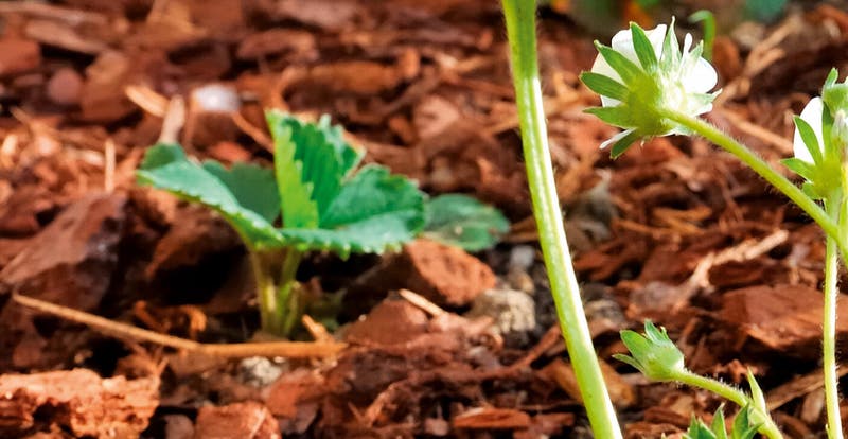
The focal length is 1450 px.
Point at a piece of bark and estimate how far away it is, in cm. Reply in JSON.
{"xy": [444, 273], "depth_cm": 38.9}
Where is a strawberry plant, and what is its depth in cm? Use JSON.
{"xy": [315, 207], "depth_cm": 37.3}
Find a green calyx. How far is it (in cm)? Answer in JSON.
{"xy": [647, 87], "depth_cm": 26.4}
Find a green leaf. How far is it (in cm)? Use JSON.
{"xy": [367, 215], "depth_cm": 38.3}
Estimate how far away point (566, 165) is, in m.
0.45
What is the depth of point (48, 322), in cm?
38.1
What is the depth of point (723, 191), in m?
0.42
